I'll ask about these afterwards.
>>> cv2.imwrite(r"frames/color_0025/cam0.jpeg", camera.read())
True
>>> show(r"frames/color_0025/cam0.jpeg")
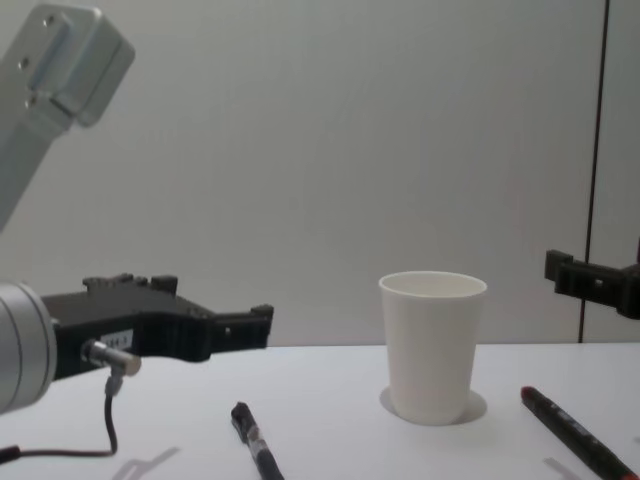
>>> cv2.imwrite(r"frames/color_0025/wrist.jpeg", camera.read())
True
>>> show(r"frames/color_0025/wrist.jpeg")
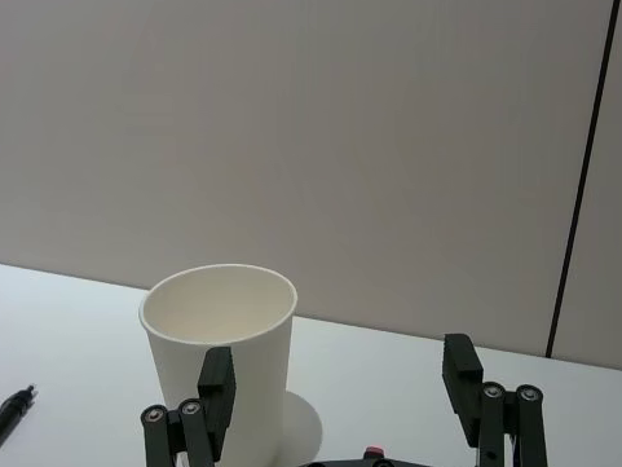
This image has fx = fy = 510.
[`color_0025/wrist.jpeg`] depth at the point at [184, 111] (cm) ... 43
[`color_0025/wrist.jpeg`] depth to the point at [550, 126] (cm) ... 34
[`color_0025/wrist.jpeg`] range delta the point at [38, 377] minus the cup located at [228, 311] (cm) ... 8
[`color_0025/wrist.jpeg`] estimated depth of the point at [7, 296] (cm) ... 51
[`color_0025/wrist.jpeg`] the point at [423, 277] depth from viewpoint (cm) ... 42
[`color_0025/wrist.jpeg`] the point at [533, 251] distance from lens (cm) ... 38
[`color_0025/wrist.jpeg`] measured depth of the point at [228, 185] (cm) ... 45
